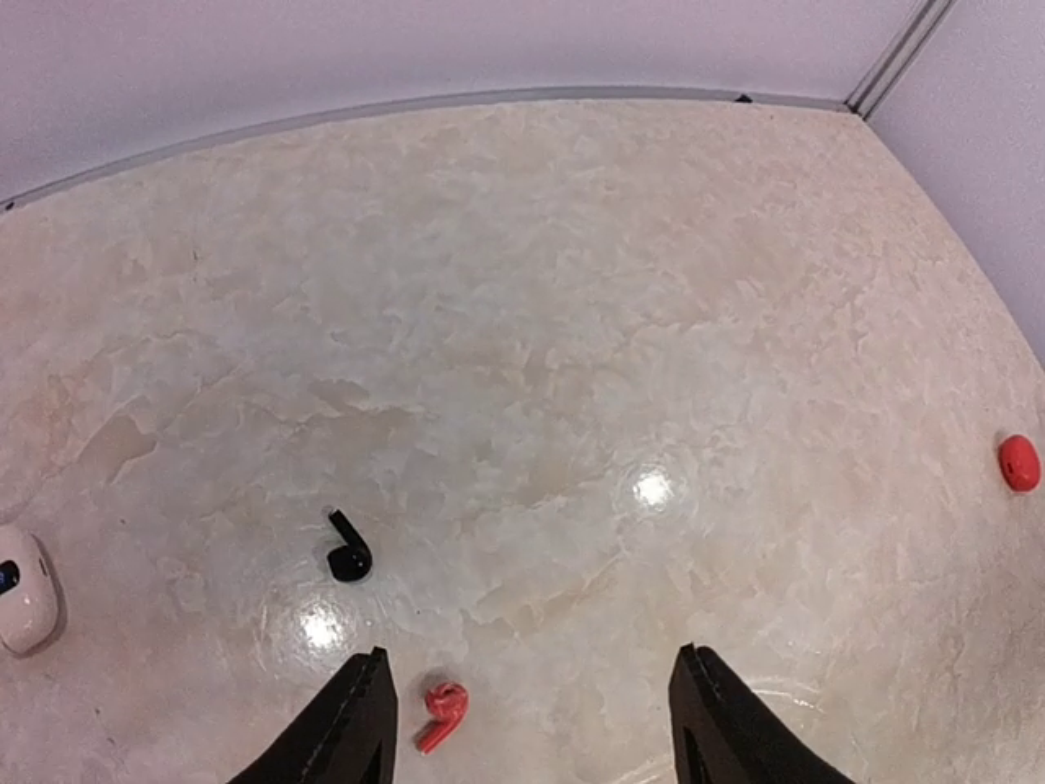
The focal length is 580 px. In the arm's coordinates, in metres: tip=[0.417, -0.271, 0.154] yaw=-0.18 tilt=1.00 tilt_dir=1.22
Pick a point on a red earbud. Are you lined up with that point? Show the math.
Red earbud: at (448, 701)
Where the gripper would land if lowered straight down: (450, 687)
Gap right in the image ≈ -0.001 m
Gap up in the image ≈ -0.006 m
Image right, in the arm's axes = (cos(yaw), sin(yaw)) = (cos(-0.18), sin(-0.18)) = (0.984, -0.179)
Image up, in the arm's axes = (-sin(yaw), cos(yaw)) = (0.179, 0.984)
Move = gap right × image right + gap up × image up = -0.001 × (0.984, -0.179) + (-0.006) × (0.179, 0.984) = (-0.002, -0.006) m
Target = tip + move = (0.417, -0.271) + (-0.002, -0.006) = (0.415, -0.277) m
Length of the move = √((-0.002)² + (-0.006)²) = 0.006 m
Lined up (within 0.02 m)? 0.006 < 0.02, so yes
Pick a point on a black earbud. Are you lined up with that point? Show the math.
Black earbud: at (350, 562)
Where the gripper would land if lowered straight down: (450, 687)
Gap right in the image ≈ -0.041 m
Gap up in the image ≈ 0.048 m
Image right, in the arm's axes = (cos(yaw), sin(yaw)) = (cos(-0.18), sin(-0.18)) = (0.984, -0.179)
Image up, in the arm's axes = (-sin(yaw), cos(yaw)) = (0.179, 0.984)
Move = gap right × image right + gap up × image up = -0.041 × (0.984, -0.179) + 0.048 × (0.179, 0.984) = (-0.032, 0.055) m
Target = tip + move = (0.417, -0.271) + (-0.032, 0.055) = (0.385, -0.216) m
Length of the move = √((-0.032)² + 0.055²) = 0.064 m
Lined up (within 0.02 m)? 0.064 ≥ 0.02, so no
